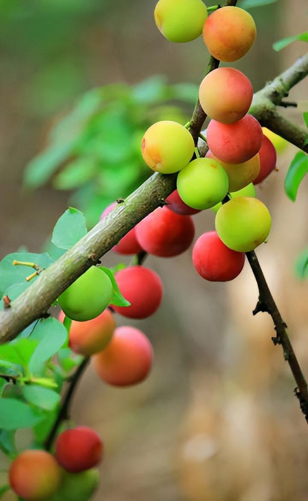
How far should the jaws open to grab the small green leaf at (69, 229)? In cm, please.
2.0
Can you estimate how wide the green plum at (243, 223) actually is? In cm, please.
2.6
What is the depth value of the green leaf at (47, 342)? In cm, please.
39.9
